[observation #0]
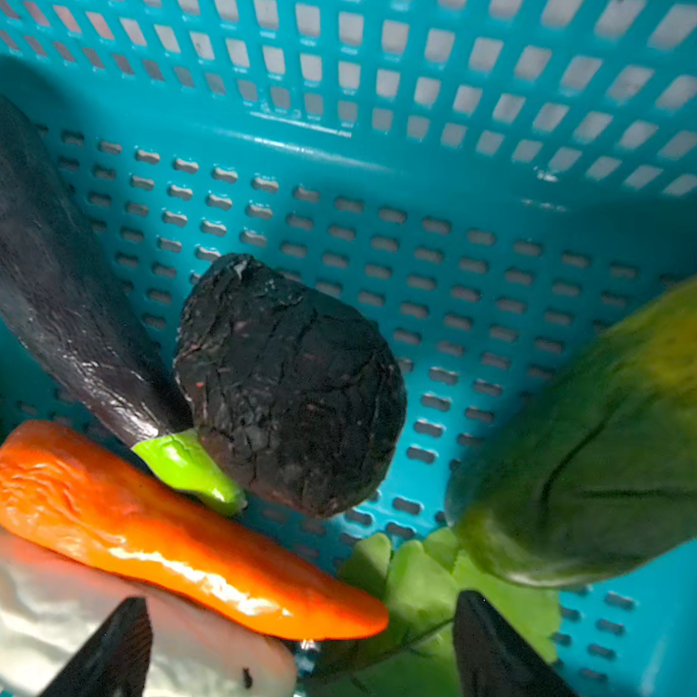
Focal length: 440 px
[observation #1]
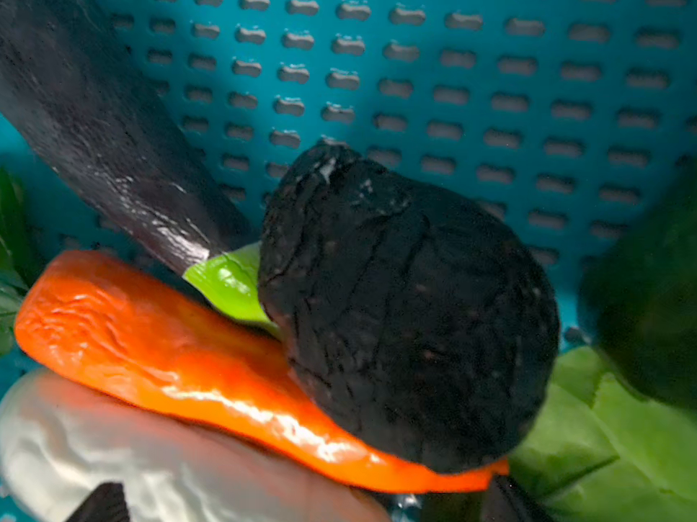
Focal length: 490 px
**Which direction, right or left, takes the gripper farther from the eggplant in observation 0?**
right

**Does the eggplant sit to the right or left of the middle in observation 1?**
left

